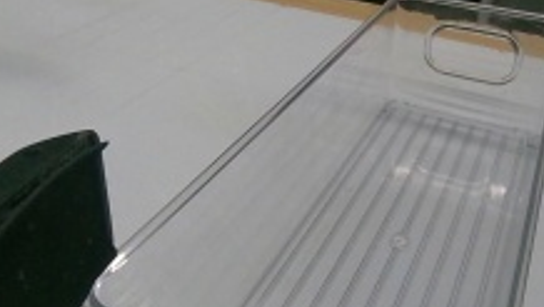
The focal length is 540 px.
Report the depth value at the spot at pixel (437, 228). In centimeters, please. Answer in a sentence.
=> Judging by eye, the spot at pixel (437, 228) is 25.5 centimeters from the camera.
Depth reading at the spot at pixel (348, 165) (centimeters)? Answer in a sentence.
=> From the lens, the spot at pixel (348, 165) is about 29.6 centimeters away.
In terms of depth, which comes first from the camera: the spot at pixel (215, 48) or the spot at pixel (133, 298)? Answer in a sentence.
=> Of the two, the spot at pixel (215, 48) and the spot at pixel (133, 298), the one nearest the camera is the spot at pixel (133, 298).
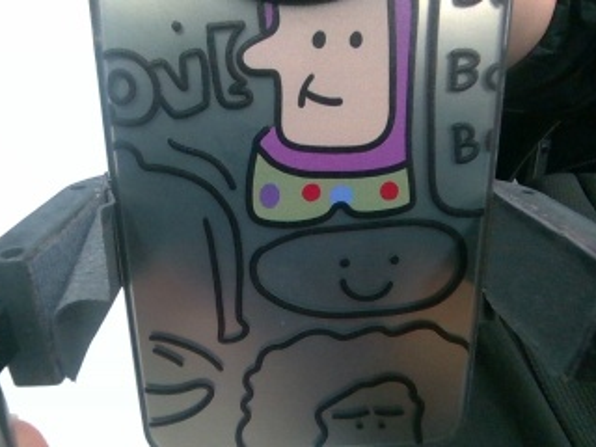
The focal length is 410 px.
Report the depth value at the spot at pixel (136, 148). In centimeters, please. Answer in a sentence.
=> Judging by eye, the spot at pixel (136, 148) is 7.4 centimeters from the camera.
Depth reading at the case at (298, 231) (centimeters)? Answer in a sentence.
=> From the lens, the case at (298, 231) is about 7.9 centimeters away.
In terms of depth, which comes first from the camera: the spot at pixel (343, 75) or the spot at pixel (414, 419)? Answer in a sentence.
=> Of the two, the spot at pixel (343, 75) and the spot at pixel (414, 419), the one nearest the camera is the spot at pixel (343, 75).
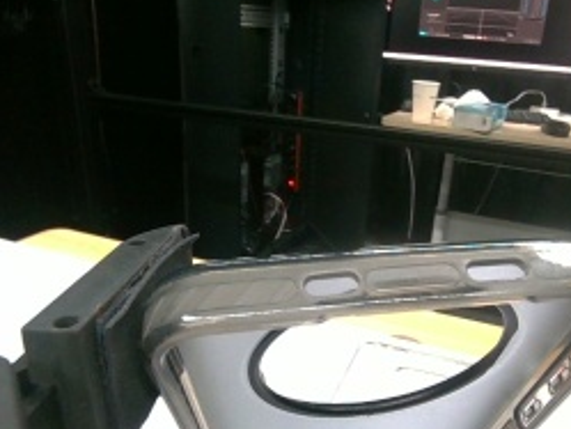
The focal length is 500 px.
Report the depth value at the spot at pixel (248, 90). In centimeters, please. Answer in a sentence.
=> Judging by eye, the spot at pixel (248, 90) is 210.1 centimeters from the camera.
Depth reading at the spot at pixel (189, 173) (centimeters)? Answer in a sentence.
=> From the lens, the spot at pixel (189, 173) is about 168.5 centimeters away.
In terms of depth, which comes first from the camera: the spot at pixel (290, 56) or the spot at pixel (56, 386)? Answer in a sentence.
=> Of the two, the spot at pixel (290, 56) and the spot at pixel (56, 386), the one nearest the camera is the spot at pixel (56, 386).
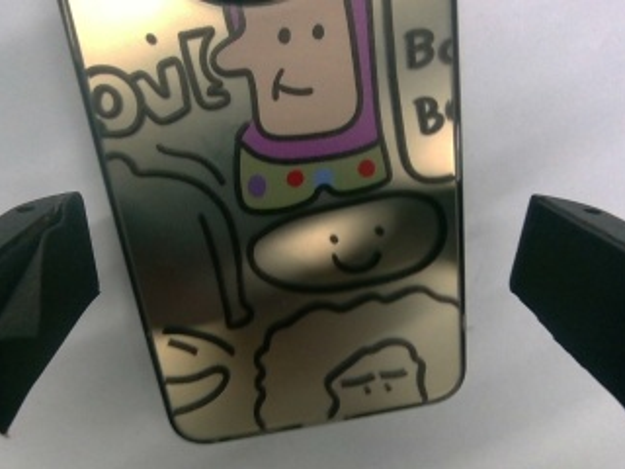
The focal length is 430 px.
Report the depth value at the case at (282, 196). In centimeters, please. Answer in a sentence.
=> Judging by eye, the case at (282, 196) is 9.5 centimeters from the camera.
Depth reading at the spot at pixel (219, 159) (centimeters)? Answer in a sentence.
=> From the lens, the spot at pixel (219, 159) is about 9.1 centimeters away.
In terms of depth, which comes first from the camera: the spot at pixel (77, 116) or the spot at pixel (110, 423)? Answer in a sentence.
=> Of the two, the spot at pixel (77, 116) and the spot at pixel (110, 423), the one nearest the camera is the spot at pixel (77, 116).
